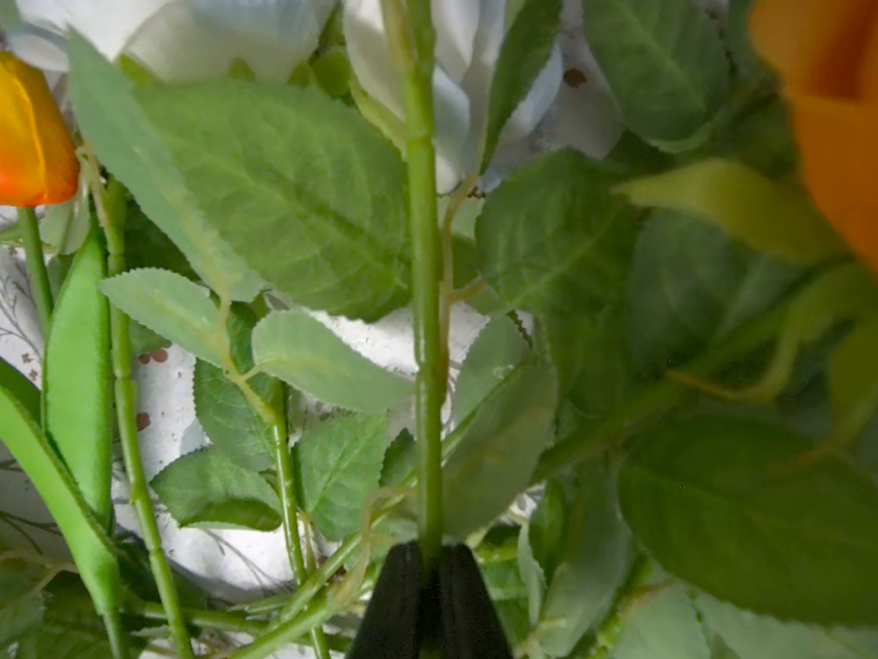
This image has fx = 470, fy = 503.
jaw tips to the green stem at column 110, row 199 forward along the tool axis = 0.077 meters.
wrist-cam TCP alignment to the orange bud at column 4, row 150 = Left: 0.127 meters; up: 0.064 meters.
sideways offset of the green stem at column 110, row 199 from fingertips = Left: 0.101 meters.
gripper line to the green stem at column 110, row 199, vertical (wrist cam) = Up: 0.050 meters.
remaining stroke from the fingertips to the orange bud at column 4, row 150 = 0.076 meters.
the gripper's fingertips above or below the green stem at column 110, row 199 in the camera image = Below.
